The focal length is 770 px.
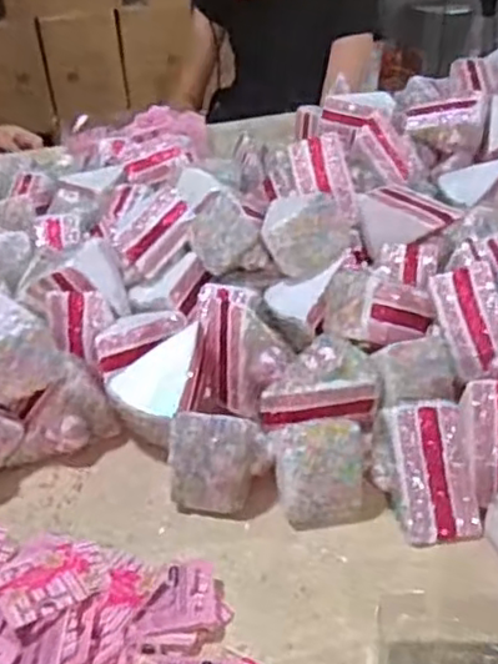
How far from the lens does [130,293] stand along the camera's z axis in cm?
69.6

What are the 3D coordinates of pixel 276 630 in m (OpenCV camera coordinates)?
(0.016, 0.178, 0.457)

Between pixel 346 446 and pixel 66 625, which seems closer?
pixel 66 625

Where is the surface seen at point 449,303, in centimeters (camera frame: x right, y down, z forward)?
(16.3, -2.3, 62.1)

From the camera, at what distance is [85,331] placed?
639mm

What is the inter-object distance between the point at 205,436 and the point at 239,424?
2.4cm

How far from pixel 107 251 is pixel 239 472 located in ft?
0.886

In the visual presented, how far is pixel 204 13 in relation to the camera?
5.445 feet

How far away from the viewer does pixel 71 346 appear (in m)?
0.639

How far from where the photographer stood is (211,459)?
1.712ft

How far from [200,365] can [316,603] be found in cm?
20.5

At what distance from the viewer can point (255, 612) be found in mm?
466

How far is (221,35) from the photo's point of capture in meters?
1.674

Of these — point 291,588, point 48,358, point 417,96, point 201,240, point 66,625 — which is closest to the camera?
point 66,625

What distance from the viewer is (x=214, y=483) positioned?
525 mm

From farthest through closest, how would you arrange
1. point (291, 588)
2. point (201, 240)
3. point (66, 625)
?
point (201, 240) > point (291, 588) > point (66, 625)

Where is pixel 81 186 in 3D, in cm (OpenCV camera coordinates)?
(-20.4, -17.8, 94.0)

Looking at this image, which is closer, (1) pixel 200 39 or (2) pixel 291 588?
(2) pixel 291 588

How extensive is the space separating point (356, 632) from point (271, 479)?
13.1 cm

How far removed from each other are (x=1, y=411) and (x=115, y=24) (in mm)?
2268

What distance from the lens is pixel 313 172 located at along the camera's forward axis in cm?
73.8

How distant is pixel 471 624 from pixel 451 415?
0.448ft

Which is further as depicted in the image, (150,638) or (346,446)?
(346,446)
